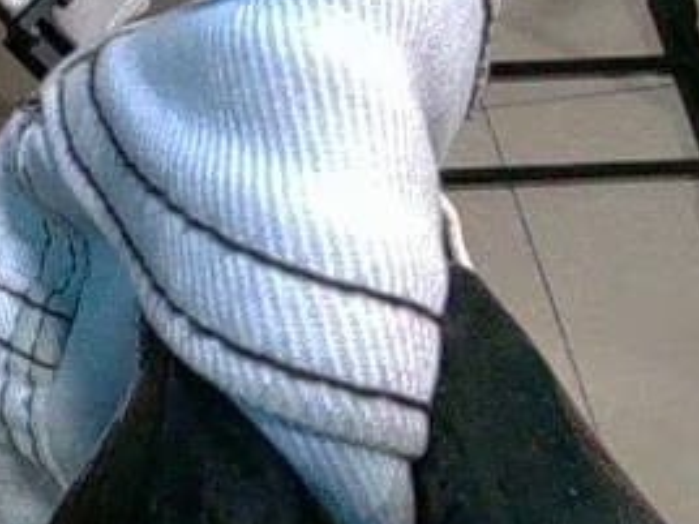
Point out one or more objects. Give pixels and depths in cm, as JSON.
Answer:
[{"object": "cloth", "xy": [293, 110], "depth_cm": 6.5}]

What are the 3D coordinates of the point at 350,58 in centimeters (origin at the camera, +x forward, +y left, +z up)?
(6.6, 0.0, 1.3)

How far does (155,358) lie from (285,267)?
1.2 centimetres

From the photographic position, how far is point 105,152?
78 millimetres

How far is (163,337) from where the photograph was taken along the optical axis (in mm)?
68

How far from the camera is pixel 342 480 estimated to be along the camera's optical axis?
0.208 ft

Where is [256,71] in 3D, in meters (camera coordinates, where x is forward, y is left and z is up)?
(0.066, 0.006, 0.012)

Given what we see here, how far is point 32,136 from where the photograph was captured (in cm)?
10.3

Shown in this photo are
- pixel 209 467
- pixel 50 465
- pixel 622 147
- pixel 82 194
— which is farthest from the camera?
pixel 622 147

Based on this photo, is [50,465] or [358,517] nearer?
[358,517]

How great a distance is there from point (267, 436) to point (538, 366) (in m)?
0.020

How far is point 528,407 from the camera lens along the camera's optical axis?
68mm

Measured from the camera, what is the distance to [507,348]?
73 millimetres

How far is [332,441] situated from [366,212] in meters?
0.014

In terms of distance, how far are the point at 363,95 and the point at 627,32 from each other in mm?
1257

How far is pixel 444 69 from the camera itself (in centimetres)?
7.4

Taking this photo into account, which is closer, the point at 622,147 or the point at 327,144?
the point at 327,144

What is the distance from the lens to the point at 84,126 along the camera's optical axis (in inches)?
3.27
